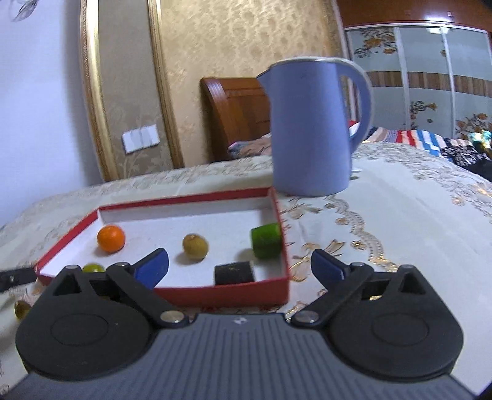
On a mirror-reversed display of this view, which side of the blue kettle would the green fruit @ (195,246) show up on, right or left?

right

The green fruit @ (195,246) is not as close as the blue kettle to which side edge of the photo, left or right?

right

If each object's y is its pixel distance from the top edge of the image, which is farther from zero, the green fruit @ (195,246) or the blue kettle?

the green fruit

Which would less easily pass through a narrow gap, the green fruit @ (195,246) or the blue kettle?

the blue kettle

